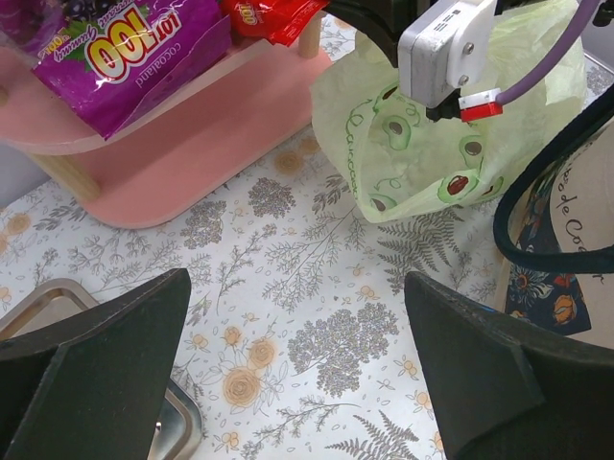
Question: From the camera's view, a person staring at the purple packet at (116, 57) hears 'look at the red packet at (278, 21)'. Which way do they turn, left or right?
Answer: right

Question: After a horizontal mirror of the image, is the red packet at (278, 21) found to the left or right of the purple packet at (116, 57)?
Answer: left

